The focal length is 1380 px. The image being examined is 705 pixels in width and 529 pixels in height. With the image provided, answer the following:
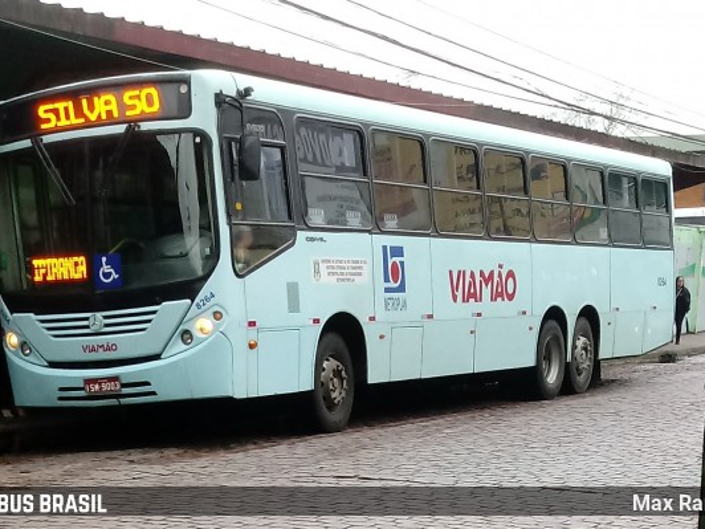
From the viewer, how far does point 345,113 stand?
14.2 m

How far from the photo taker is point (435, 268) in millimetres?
15455

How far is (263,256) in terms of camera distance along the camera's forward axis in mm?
12668

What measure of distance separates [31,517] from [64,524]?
40 centimetres

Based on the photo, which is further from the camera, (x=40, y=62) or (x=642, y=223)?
(x=642, y=223)

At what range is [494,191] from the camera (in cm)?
1692

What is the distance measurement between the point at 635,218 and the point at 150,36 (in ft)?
28.8

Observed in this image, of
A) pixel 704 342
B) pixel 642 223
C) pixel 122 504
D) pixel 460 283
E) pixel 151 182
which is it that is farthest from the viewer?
pixel 704 342

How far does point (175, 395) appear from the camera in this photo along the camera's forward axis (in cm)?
1216

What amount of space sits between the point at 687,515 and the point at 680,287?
25.1 m

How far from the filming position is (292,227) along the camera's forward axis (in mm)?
13086

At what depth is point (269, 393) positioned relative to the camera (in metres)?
12.6

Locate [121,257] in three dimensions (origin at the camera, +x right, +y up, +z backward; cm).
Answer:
(-207, 6, -1230)

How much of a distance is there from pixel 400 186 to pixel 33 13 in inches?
167

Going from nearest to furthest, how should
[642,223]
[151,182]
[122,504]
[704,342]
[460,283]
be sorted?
[122,504] < [151,182] < [460,283] < [642,223] < [704,342]

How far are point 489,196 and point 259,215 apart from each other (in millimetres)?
4871

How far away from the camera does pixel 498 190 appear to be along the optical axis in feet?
55.9

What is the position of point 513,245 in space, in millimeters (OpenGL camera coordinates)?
(2014, 232, -17270)

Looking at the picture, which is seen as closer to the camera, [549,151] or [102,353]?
[102,353]

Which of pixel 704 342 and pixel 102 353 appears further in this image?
pixel 704 342

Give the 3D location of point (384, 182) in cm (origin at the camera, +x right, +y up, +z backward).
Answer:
(34, 87, -1464)

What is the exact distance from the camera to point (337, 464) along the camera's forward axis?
11.0 m

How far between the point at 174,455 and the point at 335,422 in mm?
2117
